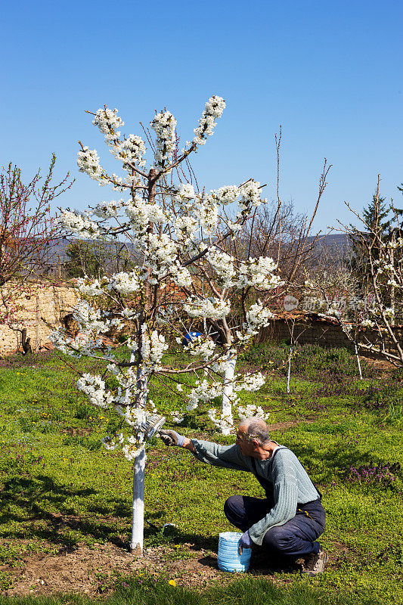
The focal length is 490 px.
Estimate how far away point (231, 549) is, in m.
4.039
